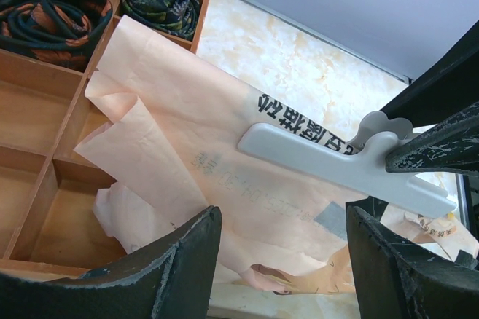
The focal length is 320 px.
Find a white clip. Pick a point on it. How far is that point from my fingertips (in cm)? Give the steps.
Where the fingertips would meet: at (282, 215), depth ≈ 14.9 cm
White clip: at (356, 171), depth ≈ 15.8 cm
Forward = object depth − fingertip depth = 15.8 − 14.9 = 0.9 cm
Right of the fingertips ≈ 3.7 cm
Down from the fingertips ≈ -2.1 cm
Distance = √(forward² + right² + down²) = √(0.9² + 3.7² + (-2.1)²) = 4.3 cm
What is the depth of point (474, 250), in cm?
24.7
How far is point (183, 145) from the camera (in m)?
0.13
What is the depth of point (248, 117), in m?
0.13
